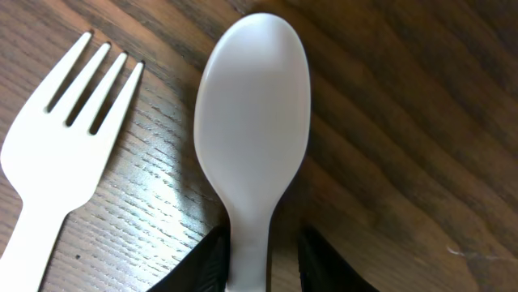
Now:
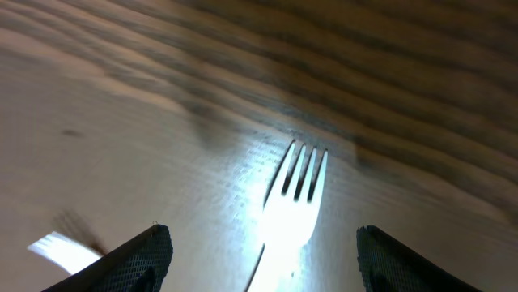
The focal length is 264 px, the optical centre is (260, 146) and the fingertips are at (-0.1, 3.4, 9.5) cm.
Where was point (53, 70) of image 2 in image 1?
out of view
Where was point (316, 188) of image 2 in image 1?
[110, 115]
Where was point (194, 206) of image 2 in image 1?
out of view
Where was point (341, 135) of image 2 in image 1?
[167, 43]
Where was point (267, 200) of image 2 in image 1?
[18, 117]
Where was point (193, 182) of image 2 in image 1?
out of view
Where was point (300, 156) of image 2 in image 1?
[95, 57]
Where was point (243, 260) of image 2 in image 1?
out of view
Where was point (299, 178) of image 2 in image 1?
[83, 92]
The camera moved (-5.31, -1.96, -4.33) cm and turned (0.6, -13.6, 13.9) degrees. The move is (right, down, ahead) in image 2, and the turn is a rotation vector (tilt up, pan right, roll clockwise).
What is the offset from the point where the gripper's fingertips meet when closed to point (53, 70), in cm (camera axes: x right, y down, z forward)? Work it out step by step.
Same point in image 1: out of view, so can't triangulate
Estimated depth ≈ 12.9 cm
Right of the camera ≈ -10.3 cm
Down from the camera ≈ -3.7 cm
From the fingertips = (right, down, depth) - fingertips = (-10.3, -3.7, 12.9) - (-0.1, 3.4, 9.5) = (-10.2, -7.1, 3.4) cm
Between the fingers? no
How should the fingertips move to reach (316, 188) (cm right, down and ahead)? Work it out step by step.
Same point in image 1: (110, 115)
Lens distortion: small
Corrected for the turn = (110, 115) rotated by (-0.6, 13.6, -13.9) degrees = (182, 147)
Shift in x = 182 - 316 = -134 px
Pixels from centre = 182 - 260 = -78 px
Depth = (focal length · move right - pixels from centre · move ahead) / shift = (264 · (-5.31) - (-78) · (-4.33)) / (-134) = (-1401.84 - 337.74) / (-134) = -1739.58 / (-134) = 13.0 cm
Right of the camera = (x - centre x) · depth / focal length = (316 - 260) · 13.0 / 264 = 2.8 cm
Down from the camera = (y - centre y) · depth / focal length = (188 - 146) · 13.0 / 264 = 2.1 cm
From the fingertips = (right, down, depth) - fingertips = (2.8, 2.1, 13.0) - (-0.1, 3.4, 9.5) = (2.9, -1.3, 3.5) cm
Between the fingers? no
